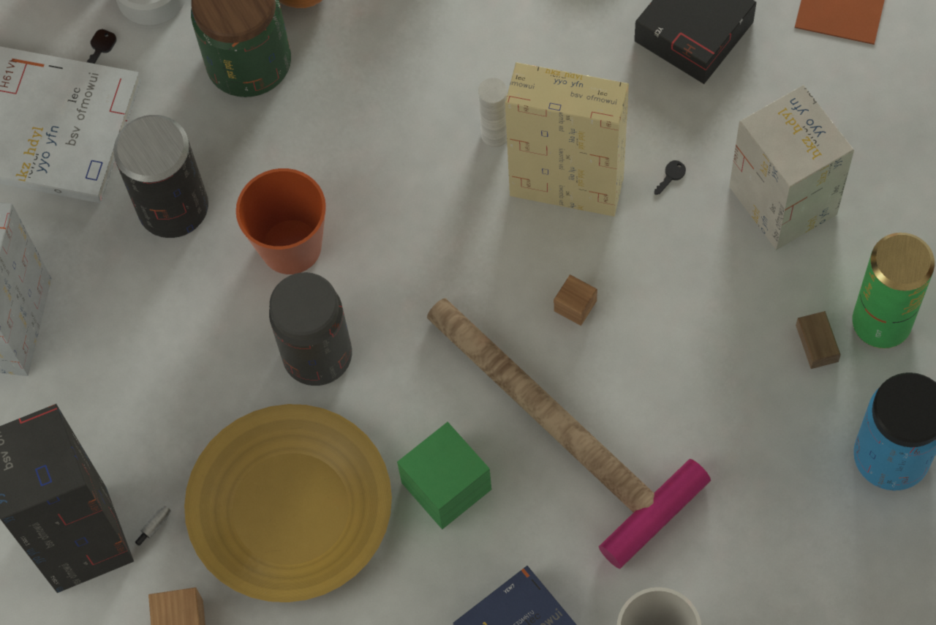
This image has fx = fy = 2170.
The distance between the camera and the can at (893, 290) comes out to six feet.
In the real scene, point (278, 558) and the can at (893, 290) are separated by two feet, point to point.
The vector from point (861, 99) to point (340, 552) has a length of two feet.
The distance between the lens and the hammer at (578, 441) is six feet.
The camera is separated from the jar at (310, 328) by six feet.
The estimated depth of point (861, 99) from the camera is seven feet.
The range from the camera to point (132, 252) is six feet.
